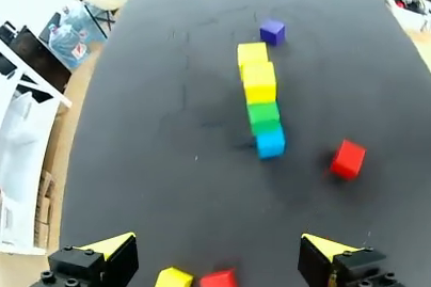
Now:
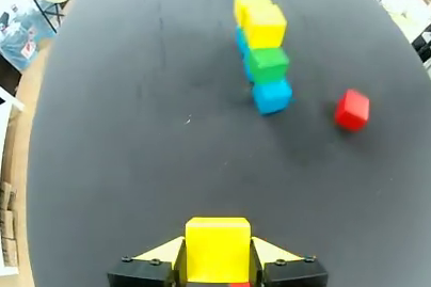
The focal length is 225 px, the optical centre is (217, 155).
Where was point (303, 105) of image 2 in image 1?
[300, 151]
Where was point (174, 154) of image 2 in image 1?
[180, 185]
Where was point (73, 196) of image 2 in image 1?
[97, 205]
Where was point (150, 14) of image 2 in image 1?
[178, 49]
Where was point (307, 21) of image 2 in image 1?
[322, 62]
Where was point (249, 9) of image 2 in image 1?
[245, 67]
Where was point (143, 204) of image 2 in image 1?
[150, 221]
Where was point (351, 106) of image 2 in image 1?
[344, 156]
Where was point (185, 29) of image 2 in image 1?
[206, 68]
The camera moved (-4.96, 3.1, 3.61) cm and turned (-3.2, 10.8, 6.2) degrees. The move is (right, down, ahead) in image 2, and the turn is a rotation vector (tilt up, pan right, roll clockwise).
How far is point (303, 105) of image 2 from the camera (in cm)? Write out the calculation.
Match in image 1: (300, 151)
Lens distortion: too large to triangulate
Depth ≈ 24.2 cm
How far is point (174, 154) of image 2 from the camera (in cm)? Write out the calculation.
Match in image 1: (180, 185)
Lens distortion: small
Corrected for the turn = (180, 185) rotated by (3.2, -10.8, -6.2) degrees = (138, 180)
Shift in x = 138 - 174 = -36 px
Pixels from centre = 138 - 217 = -79 px
Depth = (focal length * move right - pixels from centre * move ahead) / shift = (225 * (-4.96) - (-79) * 3.61) / (-36) = (-1116 - (-285.19)) / (-36) = -830.81 / (-36) = 23.1 cm
